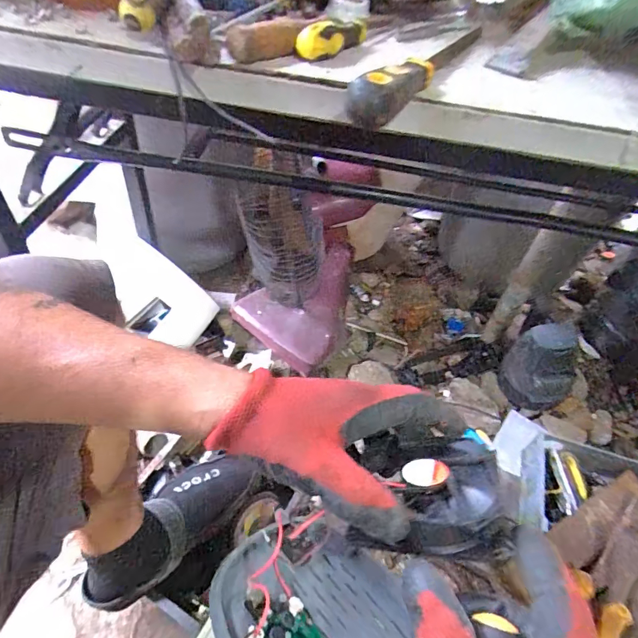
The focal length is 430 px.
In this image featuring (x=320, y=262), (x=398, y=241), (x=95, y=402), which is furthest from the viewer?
(x=398, y=241)

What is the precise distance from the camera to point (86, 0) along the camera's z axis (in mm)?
362

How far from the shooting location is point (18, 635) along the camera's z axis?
64.3 cm

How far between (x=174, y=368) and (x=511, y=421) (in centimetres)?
88.0

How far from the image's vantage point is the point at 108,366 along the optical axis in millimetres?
262

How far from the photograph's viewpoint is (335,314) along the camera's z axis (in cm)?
96.5

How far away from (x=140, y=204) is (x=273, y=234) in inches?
13.26

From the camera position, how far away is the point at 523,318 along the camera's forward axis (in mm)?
1114

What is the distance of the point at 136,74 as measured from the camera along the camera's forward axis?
332mm

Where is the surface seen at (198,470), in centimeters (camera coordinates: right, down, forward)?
(-19.7, 24.7, 70.6)

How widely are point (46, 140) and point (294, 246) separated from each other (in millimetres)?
644

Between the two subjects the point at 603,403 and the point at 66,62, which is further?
the point at 603,403

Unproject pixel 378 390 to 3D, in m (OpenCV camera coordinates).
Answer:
(0.040, 0.048, 0.293)

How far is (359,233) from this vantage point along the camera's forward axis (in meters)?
1.250

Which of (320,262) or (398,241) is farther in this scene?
(398,241)

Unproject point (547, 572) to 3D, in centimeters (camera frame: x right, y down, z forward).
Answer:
(11.9, 13.2, 22.4)

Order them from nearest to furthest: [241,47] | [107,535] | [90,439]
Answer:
[241,47] → [90,439] → [107,535]

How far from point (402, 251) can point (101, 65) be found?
46.81 inches

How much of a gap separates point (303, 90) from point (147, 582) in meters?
0.647

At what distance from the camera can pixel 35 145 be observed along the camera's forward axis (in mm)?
483

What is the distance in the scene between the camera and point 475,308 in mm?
1167

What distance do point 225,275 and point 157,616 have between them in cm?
83.0

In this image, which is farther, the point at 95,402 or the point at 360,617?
the point at 360,617
